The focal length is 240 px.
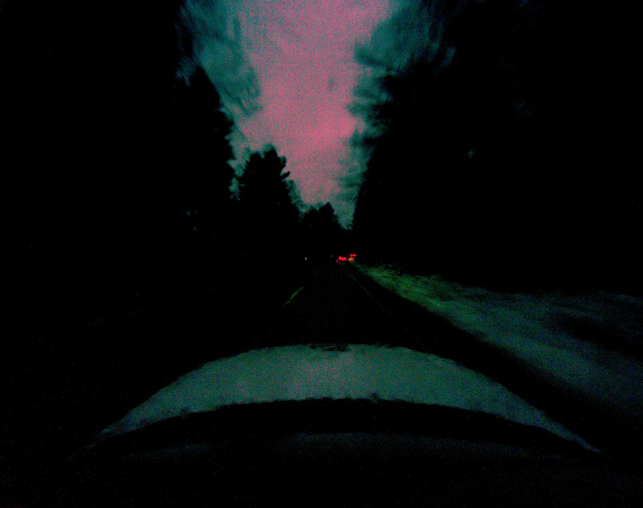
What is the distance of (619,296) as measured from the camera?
415cm

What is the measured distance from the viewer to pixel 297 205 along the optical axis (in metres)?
59.9

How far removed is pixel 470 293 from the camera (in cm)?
845

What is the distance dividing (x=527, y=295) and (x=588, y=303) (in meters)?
2.31

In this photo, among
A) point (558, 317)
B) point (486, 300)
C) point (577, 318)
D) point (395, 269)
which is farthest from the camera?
point (395, 269)

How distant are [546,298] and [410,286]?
606 centimetres

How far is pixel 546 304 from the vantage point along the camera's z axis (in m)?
5.25

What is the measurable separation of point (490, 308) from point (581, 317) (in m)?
2.25

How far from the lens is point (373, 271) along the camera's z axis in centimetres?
2056

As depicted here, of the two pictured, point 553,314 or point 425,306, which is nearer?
point 553,314

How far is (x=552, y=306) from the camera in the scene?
16.5ft

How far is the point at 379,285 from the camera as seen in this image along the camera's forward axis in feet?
37.4

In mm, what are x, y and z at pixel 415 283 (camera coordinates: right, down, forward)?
(4571, 1566, 12309)

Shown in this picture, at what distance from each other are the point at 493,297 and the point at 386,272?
39.0 ft

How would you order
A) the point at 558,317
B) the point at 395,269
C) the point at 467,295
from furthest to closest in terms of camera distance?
the point at 395,269 → the point at 467,295 → the point at 558,317

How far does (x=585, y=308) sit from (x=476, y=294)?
370 centimetres

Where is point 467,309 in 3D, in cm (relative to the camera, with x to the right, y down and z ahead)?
(382, 152, 648)

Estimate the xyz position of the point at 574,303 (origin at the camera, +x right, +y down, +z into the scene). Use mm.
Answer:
(4816, 977, 4653)

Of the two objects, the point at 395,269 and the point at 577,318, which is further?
the point at 395,269

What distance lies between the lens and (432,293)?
939 centimetres

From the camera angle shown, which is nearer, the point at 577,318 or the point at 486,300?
the point at 577,318

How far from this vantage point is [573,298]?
4.90 metres

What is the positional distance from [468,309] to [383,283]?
5.36m
